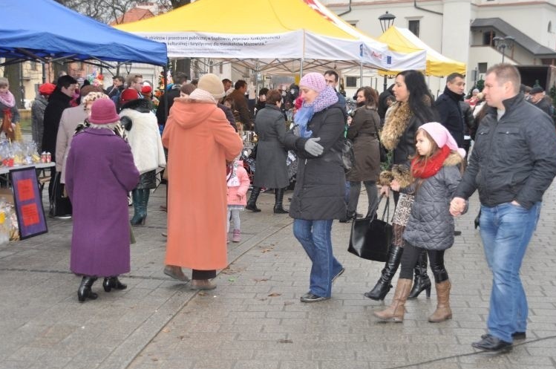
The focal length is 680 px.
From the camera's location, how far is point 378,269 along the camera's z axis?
6865mm

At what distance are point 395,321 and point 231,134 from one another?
2076 mm

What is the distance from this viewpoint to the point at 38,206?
8.18m

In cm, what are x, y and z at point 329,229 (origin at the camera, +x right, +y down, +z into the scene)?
(42, 37, 553)

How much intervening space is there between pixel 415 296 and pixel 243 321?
1.57 meters

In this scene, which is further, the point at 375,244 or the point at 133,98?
the point at 133,98

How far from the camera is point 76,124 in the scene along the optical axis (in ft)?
26.5

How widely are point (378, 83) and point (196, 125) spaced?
54.7m

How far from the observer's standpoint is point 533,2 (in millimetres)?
61011

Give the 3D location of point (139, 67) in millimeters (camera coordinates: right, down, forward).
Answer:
(-9806, -8285, 47775)

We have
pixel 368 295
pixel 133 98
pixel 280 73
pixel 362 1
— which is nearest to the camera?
pixel 368 295

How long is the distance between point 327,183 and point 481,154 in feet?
4.35

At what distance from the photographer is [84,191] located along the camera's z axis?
5.49m

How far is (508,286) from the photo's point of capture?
4430mm

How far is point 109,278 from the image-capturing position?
5841 millimetres

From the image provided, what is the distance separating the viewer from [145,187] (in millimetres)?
8737

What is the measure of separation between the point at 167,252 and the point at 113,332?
1150 mm

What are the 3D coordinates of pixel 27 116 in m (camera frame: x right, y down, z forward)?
(-11.94, -3.25, 32.18)

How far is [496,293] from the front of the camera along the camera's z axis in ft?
14.7

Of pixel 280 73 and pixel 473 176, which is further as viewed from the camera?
pixel 280 73

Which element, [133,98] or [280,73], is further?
[280,73]

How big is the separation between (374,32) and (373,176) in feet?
173

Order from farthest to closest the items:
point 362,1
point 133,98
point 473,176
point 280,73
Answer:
point 362,1, point 280,73, point 133,98, point 473,176
